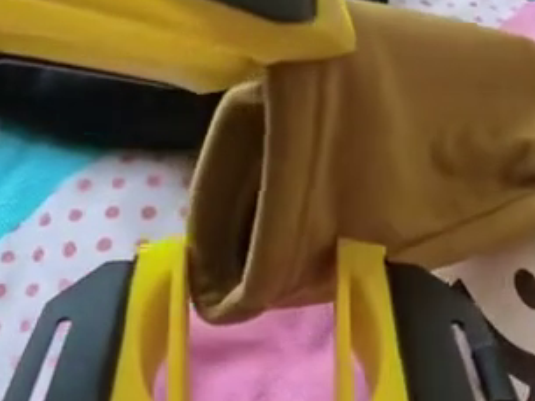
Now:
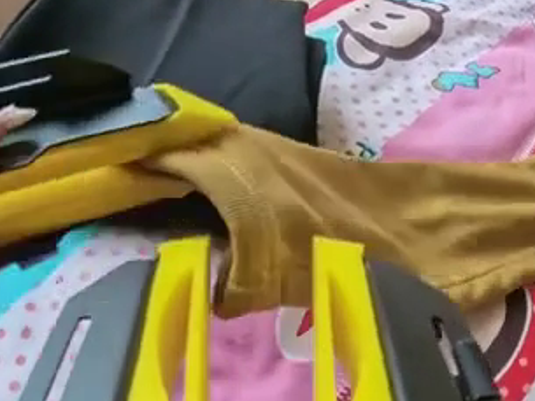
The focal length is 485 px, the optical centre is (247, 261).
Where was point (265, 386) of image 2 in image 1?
[315, 363]
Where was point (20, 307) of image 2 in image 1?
out of view
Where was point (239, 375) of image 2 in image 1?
[283, 351]
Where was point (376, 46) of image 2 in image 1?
out of view
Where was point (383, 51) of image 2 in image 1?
out of view
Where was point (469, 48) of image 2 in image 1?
out of view
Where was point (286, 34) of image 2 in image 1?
out of view
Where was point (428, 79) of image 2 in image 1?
out of view
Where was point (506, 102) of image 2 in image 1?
out of view
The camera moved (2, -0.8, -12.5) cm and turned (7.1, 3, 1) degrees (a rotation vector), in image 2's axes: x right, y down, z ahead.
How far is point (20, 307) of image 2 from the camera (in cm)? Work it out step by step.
Match in image 1: out of view, so can't triangulate
Estimated depth ≈ 46.9 cm
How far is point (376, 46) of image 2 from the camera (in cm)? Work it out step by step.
Match in image 1: out of view, so can't triangulate
Estimated depth ≈ 71.8 cm
